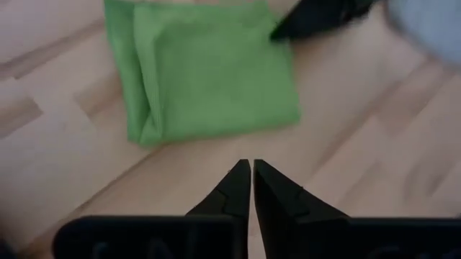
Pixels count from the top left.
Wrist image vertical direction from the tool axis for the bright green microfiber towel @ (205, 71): up
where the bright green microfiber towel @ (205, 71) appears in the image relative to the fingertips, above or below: above
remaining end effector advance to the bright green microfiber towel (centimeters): 18.0
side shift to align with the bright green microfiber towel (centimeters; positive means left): 4.1
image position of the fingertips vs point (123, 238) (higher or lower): higher
